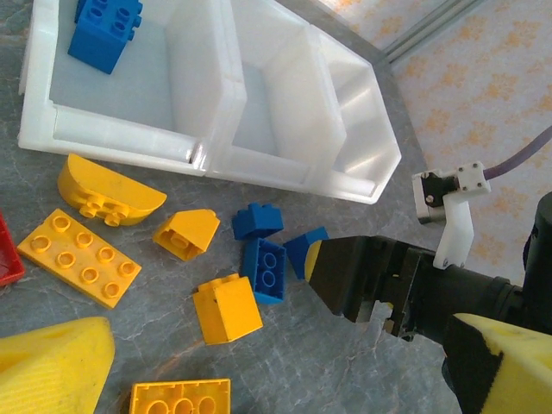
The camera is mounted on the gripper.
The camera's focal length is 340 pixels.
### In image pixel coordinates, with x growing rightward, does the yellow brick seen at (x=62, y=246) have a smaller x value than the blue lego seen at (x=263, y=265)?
Yes.

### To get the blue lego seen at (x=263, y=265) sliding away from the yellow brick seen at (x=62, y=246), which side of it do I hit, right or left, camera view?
Left.

